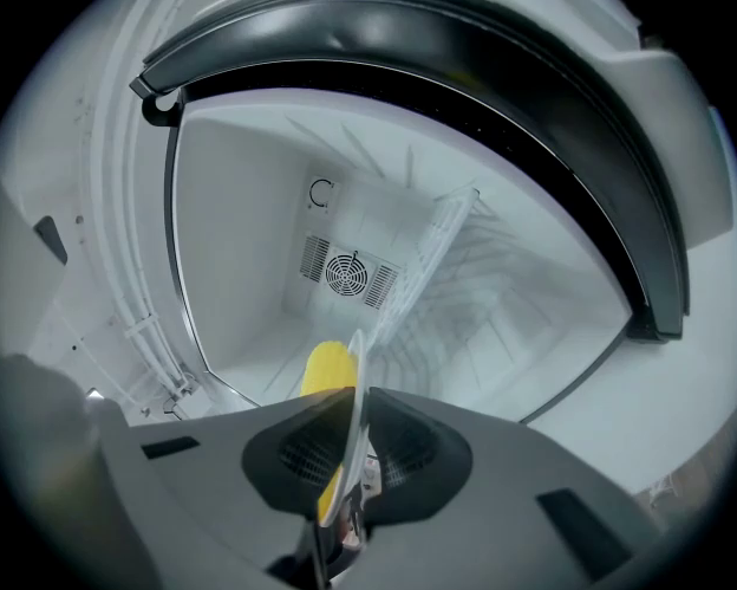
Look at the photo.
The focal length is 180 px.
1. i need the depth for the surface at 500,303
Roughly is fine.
Its depth is about 26 cm.
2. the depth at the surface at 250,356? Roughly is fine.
30 cm.
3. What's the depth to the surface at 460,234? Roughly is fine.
27 cm, roughly.
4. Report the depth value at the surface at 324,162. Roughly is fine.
25 cm or so.
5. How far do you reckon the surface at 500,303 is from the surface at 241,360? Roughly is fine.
Around 47 cm, point to point.
